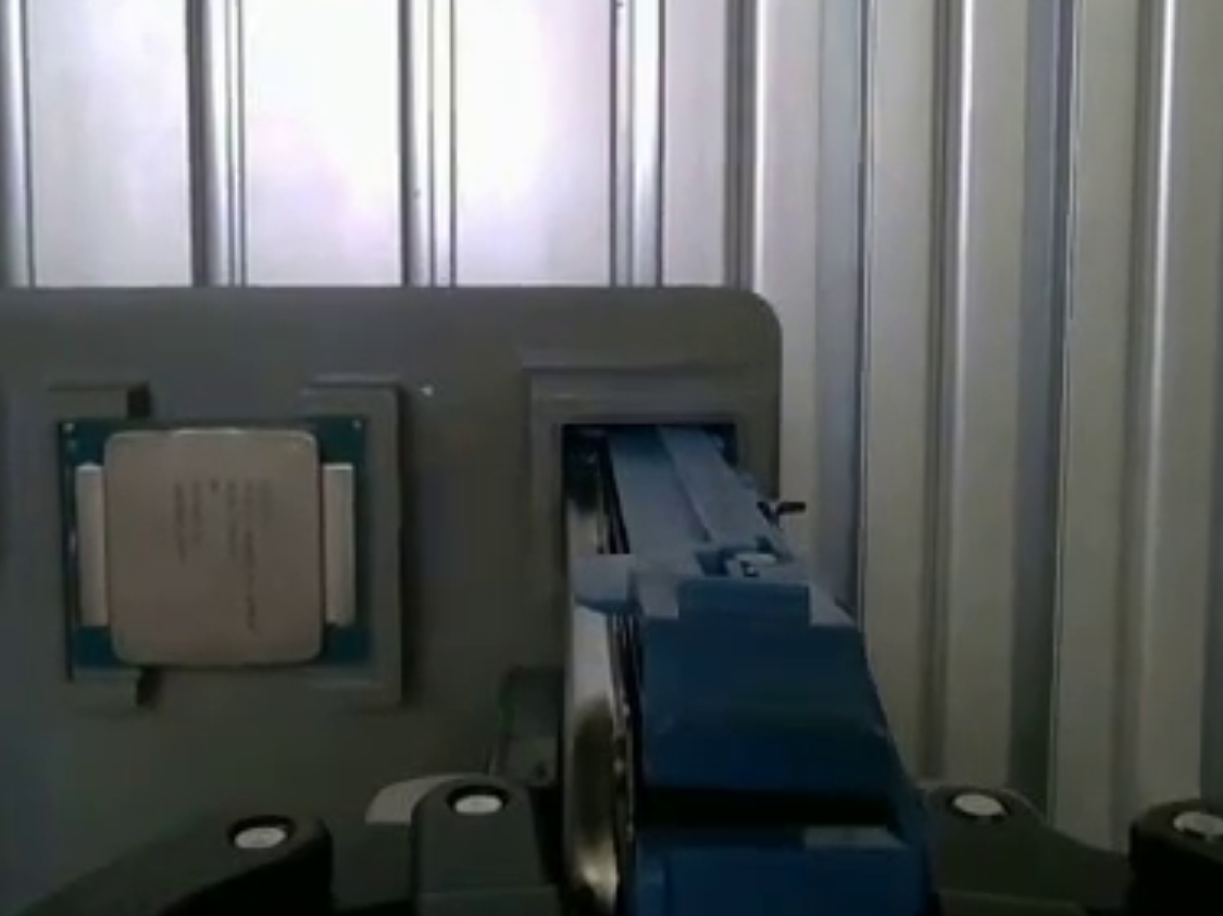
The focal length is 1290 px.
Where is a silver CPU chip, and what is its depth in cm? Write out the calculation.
Pixel: (207, 506)
Edge pixels: (213, 428), (213, 666)
Size in the image = 666 − 428 = 238 px
True size ≈ 4.3 cm
Distance = focal length × true size ÷ size in the image = 1290 × 4.3 ÷ 238 = 23.3 cm
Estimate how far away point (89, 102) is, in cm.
23.8
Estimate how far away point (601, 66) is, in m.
0.243
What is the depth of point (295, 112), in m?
0.240
